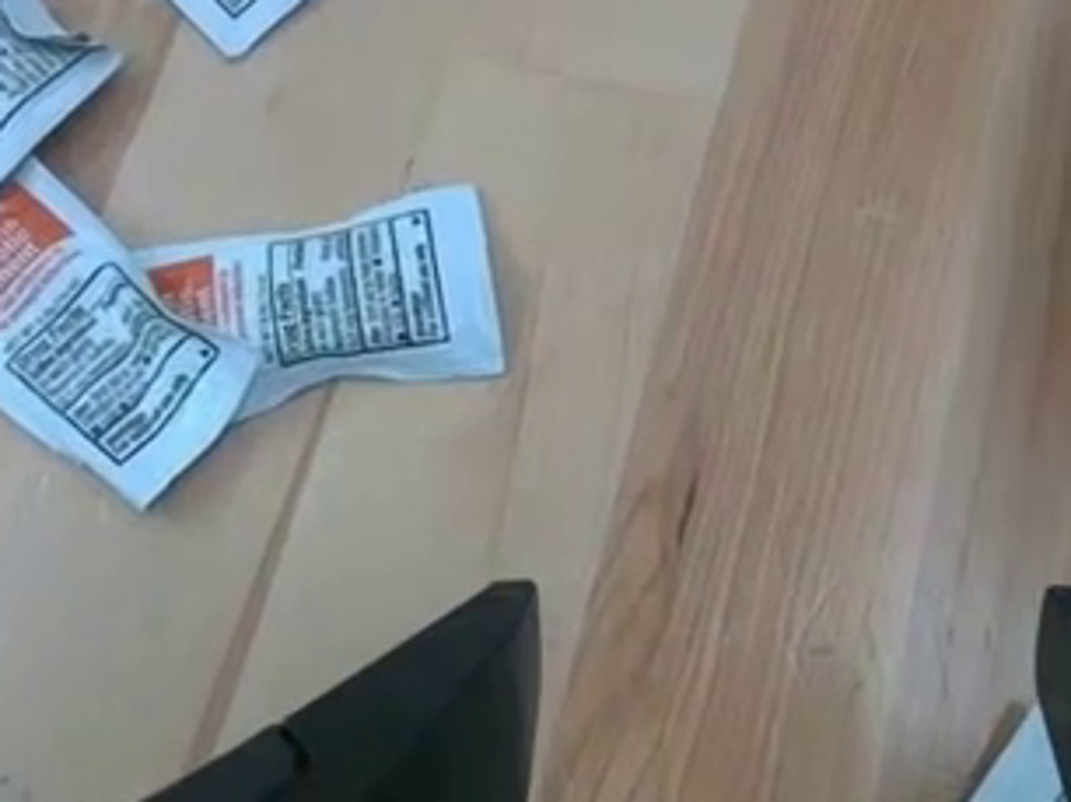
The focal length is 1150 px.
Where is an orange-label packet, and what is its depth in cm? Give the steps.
Position in the image: (33, 306)
Edge pixels: (11, 415), (138, 271)
Span in pixels = sqrt((138 - 11)^2 + (415 - 271)^2) = 192 px
Physical span ≈ 2.6 cm
Depth = focal length * physical span / span in pixels = 1150 * 2.6 / 192 = 15.6 cm
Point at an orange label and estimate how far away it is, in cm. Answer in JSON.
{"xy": [19, 232], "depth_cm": 16.6}
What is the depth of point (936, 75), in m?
0.179
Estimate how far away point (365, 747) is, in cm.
7.2
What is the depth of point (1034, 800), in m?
0.148
